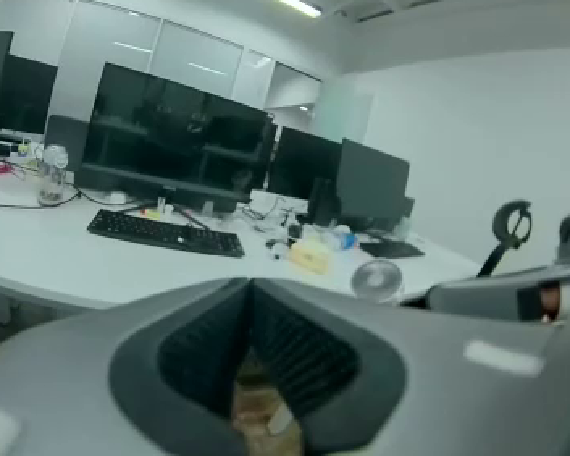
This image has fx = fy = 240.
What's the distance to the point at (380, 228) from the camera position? 1.542 m
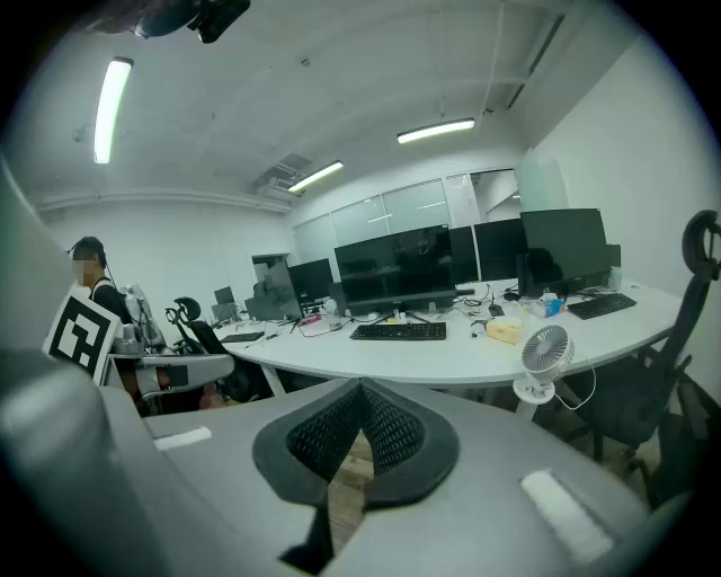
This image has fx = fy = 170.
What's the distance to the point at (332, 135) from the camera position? 2.530 m
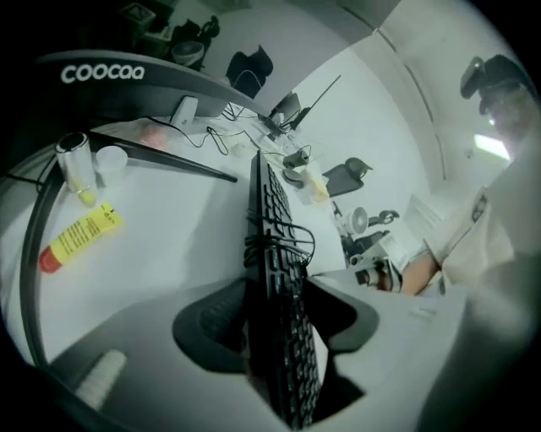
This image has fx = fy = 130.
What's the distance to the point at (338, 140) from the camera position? 1.703 m
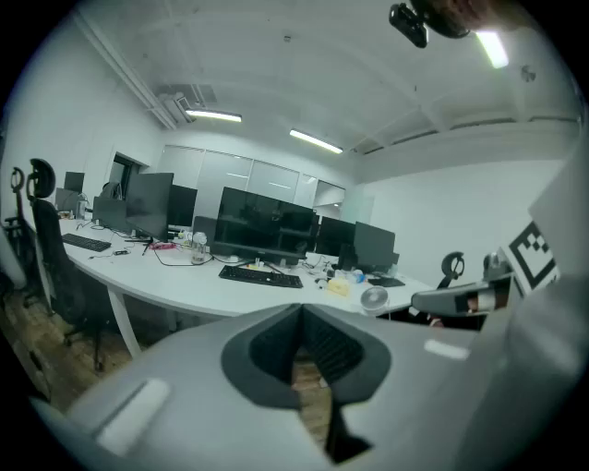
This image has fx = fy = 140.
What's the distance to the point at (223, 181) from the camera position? 2.959 m
